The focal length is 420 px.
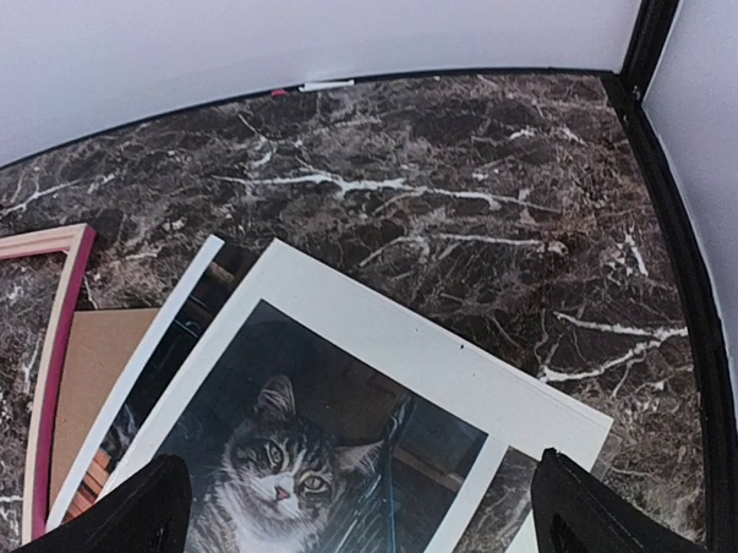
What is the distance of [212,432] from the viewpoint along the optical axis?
0.941 ft

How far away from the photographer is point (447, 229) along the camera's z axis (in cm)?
33.4

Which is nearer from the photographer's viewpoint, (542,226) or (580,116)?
(542,226)

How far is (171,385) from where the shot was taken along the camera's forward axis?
30.8 cm

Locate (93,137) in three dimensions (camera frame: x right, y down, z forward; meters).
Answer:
(-0.392, -0.197, 0.485)

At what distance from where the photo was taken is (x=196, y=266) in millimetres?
352

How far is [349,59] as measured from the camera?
1.410ft

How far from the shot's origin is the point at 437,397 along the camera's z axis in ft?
0.91

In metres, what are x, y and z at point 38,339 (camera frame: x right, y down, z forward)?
(-0.360, 0.070, 0.355)

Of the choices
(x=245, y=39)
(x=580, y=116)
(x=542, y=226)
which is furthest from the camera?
(x=245, y=39)

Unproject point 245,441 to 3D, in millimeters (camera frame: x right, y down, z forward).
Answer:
(-90, 120, 281)

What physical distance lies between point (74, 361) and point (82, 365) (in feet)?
0.05

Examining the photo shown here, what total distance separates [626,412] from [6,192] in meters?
0.83

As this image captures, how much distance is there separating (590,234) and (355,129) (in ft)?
0.79

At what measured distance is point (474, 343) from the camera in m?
0.29

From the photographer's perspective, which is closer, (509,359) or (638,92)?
(509,359)

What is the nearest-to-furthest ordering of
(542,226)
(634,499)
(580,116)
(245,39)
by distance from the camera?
1. (634,499)
2. (542,226)
3. (580,116)
4. (245,39)

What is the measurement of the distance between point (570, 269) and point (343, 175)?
0.21 metres

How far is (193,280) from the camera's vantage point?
34.6 centimetres

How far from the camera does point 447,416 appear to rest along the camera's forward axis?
0.888 feet

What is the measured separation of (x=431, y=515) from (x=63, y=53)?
62.9 centimetres

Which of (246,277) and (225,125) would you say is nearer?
(246,277)

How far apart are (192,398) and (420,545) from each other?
0.20m
